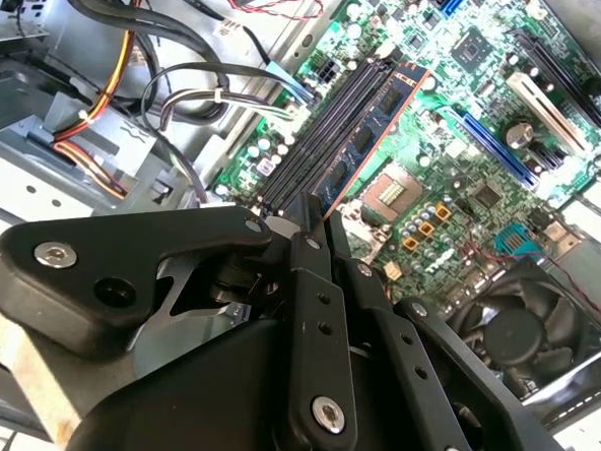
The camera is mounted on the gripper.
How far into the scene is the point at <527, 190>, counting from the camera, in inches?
13.1
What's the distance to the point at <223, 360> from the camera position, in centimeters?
7.2
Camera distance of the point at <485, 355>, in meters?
0.289
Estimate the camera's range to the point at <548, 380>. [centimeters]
24.5
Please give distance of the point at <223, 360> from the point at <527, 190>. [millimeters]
334
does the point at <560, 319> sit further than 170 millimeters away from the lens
yes
